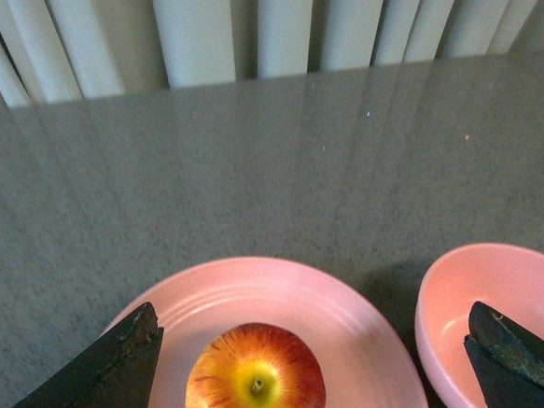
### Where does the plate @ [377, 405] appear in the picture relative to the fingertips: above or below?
below

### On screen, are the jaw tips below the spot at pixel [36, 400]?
no

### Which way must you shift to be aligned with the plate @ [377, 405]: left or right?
right

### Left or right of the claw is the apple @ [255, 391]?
left

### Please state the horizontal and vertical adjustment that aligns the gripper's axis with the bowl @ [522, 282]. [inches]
right: 6, then down: 4

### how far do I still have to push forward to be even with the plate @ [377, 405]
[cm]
6

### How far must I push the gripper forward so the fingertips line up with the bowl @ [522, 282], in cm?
13

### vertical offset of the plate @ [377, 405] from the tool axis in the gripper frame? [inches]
down: 5

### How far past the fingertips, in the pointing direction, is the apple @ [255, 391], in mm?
33

